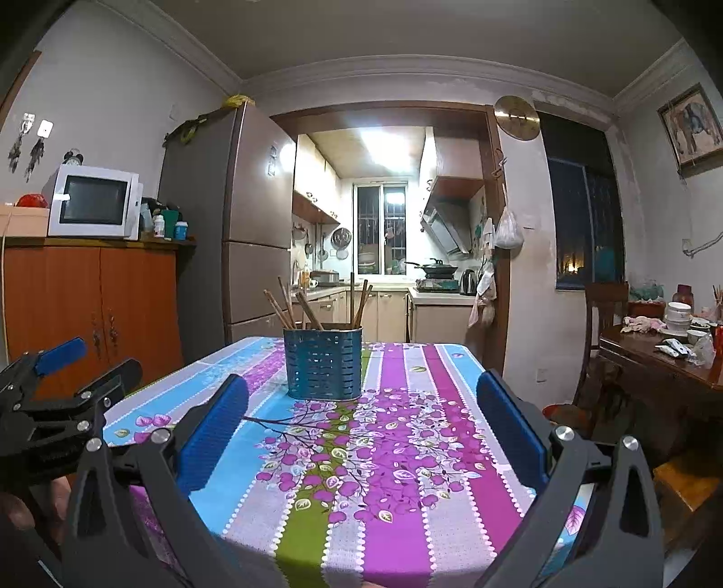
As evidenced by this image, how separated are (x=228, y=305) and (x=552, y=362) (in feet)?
6.30

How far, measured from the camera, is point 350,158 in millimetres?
2993

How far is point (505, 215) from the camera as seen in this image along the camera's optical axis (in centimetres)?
144.3

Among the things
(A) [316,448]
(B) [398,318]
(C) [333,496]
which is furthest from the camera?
(B) [398,318]

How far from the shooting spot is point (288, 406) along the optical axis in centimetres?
47.0

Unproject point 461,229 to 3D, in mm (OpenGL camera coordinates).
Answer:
(899, 636, -2366)

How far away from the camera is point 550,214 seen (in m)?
1.43

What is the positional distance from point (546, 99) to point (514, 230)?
1199 mm

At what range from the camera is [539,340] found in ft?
4.94

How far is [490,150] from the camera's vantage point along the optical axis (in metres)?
1.50

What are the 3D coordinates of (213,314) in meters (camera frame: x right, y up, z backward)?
(-0.647, -0.066, -1.081)

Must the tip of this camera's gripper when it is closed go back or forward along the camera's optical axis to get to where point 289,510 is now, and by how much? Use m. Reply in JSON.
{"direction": "forward", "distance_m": 0.095}

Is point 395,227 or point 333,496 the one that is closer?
point 333,496

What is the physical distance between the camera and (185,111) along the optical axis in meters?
1.19

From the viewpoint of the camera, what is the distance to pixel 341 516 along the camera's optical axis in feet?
0.73

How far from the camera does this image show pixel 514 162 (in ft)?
4.69

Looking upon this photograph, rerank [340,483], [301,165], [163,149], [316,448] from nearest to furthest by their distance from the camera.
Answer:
[340,483] < [316,448] < [163,149] < [301,165]

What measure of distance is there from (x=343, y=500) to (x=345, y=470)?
5.5cm

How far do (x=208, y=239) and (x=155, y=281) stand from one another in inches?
12.00

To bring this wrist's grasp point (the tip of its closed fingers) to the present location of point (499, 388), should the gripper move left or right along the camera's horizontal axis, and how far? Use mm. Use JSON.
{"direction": "right", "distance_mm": 52}

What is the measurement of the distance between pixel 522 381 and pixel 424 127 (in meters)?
2.28

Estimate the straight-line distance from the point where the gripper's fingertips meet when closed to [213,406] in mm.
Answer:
71

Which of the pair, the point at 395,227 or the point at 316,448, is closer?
the point at 316,448

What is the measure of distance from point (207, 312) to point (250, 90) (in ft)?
5.91

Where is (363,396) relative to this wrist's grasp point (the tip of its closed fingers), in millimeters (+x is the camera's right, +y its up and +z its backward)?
(0, -155, -396)

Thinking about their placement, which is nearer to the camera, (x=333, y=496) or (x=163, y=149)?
(x=333, y=496)

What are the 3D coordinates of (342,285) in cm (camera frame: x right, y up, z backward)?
(-25.5, 17.3, -350.4)
